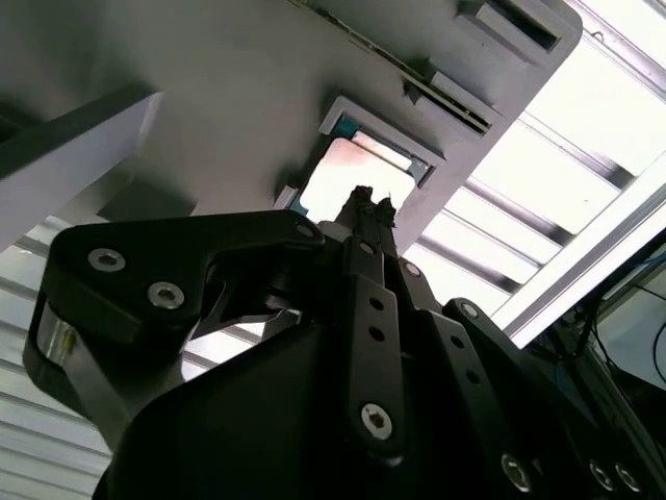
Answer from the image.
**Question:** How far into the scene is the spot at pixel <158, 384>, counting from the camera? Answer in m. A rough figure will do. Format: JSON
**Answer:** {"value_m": 0.07}

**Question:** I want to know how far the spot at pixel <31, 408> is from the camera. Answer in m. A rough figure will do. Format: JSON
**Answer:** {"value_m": 0.32}

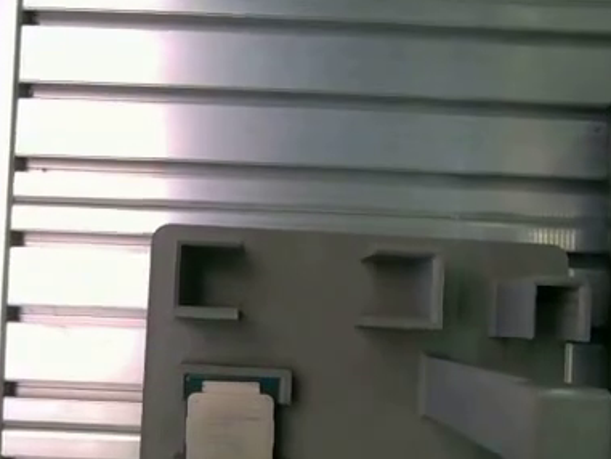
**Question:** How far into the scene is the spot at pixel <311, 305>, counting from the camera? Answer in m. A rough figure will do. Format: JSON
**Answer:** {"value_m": 0.33}

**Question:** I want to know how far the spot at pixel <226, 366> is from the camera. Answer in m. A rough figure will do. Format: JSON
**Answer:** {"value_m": 0.31}

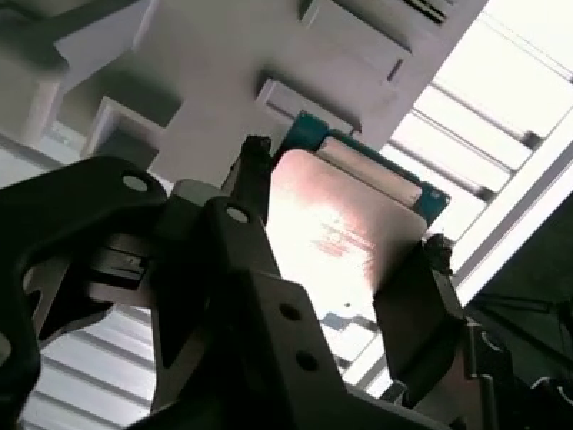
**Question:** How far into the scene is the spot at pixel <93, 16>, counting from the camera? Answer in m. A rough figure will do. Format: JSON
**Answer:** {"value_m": 0.23}

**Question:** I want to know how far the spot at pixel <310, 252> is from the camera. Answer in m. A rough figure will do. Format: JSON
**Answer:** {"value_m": 0.15}

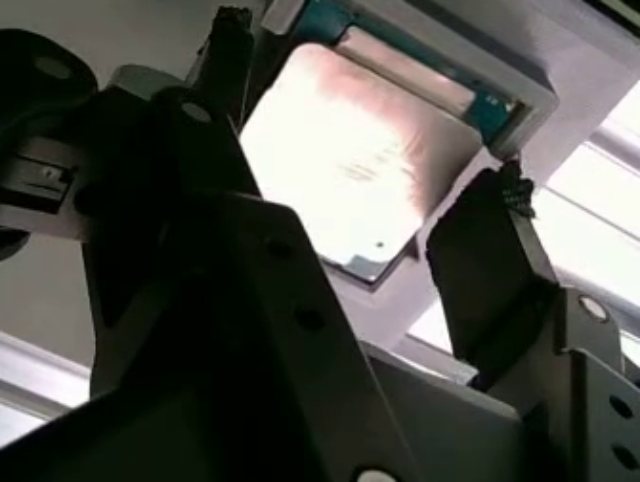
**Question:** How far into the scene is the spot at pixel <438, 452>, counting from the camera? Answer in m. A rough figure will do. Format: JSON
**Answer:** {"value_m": 0.08}

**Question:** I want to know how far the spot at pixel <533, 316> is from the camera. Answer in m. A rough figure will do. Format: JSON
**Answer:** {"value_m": 0.12}

